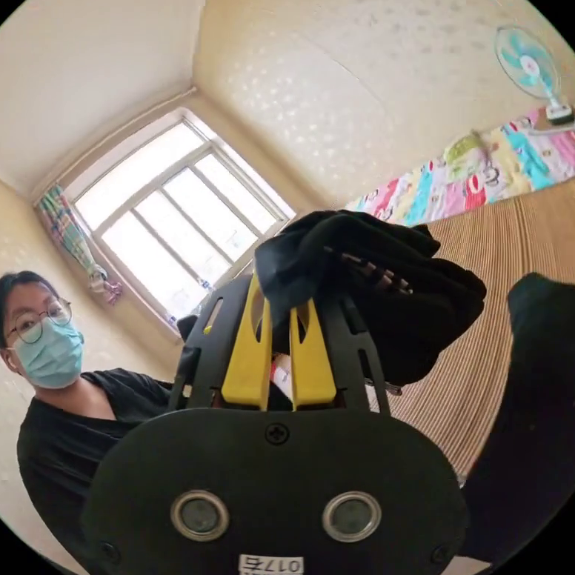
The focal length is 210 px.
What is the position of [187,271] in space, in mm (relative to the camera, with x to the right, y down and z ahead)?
(-1025, -157, 1980)

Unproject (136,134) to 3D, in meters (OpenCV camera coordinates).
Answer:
(-1.701, -1.722, 1.562)

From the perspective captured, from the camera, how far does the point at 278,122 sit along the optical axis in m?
1.749

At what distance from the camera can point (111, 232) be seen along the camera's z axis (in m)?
1.665

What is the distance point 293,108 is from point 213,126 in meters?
1.078

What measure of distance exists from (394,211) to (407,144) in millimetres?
656

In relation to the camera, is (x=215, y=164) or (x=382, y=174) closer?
(x=382, y=174)

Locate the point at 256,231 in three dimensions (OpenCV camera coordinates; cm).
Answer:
(-35.4, -64.6, 232.1)

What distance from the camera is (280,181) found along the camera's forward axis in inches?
89.43

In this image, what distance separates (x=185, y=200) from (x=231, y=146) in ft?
2.770

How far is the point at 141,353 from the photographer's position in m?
1.571

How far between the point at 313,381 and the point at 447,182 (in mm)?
1372

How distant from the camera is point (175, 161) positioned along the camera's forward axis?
1.971 metres

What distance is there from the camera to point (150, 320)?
66.92 inches

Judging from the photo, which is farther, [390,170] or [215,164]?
[215,164]

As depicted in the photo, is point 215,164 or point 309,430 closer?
point 309,430

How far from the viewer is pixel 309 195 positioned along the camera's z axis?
2.369 m

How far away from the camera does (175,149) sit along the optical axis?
196.8 centimetres

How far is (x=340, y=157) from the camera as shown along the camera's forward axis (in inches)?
66.84

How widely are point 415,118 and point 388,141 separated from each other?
11.89 inches

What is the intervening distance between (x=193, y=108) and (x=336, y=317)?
9.983 ft

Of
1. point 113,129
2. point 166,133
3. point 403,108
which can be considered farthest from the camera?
point 166,133

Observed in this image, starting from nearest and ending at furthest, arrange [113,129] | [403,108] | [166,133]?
[403,108] → [113,129] → [166,133]
